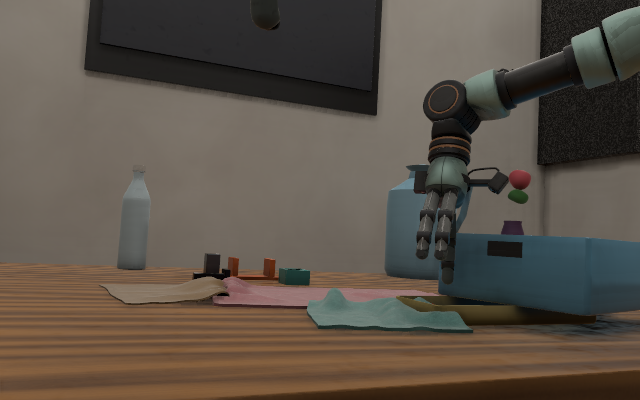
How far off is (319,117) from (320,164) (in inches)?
7.32

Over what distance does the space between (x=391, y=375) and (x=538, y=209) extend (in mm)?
2290

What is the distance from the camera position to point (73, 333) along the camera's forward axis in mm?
526

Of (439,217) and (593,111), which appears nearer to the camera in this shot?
(439,217)

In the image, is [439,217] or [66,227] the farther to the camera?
[66,227]

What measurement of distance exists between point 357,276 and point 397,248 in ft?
0.51

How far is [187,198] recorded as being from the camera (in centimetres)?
186.9

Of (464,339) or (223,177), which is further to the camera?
(223,177)

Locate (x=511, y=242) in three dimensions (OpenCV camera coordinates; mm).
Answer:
(275, 61, 757)

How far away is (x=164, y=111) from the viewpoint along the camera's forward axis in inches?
72.88

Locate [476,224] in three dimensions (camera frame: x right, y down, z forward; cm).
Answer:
(69.8, 10.9, 235.6)

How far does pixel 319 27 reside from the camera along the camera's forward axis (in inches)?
81.16

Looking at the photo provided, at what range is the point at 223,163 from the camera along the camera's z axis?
1924 mm

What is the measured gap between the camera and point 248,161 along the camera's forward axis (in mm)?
1961

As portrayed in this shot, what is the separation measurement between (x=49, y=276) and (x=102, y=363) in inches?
29.49

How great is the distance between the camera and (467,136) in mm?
757

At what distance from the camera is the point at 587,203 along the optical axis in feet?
7.52

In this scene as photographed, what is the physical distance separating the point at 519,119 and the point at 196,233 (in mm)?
1581

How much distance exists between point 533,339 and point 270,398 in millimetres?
406

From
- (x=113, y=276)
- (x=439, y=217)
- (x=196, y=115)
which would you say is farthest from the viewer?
(x=196, y=115)

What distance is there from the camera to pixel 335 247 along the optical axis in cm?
208.3

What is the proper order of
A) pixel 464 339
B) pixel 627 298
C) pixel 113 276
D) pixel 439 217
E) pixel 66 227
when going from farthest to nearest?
pixel 66 227
pixel 113 276
pixel 627 298
pixel 439 217
pixel 464 339

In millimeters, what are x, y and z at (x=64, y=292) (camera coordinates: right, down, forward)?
(-403, 146, 834)
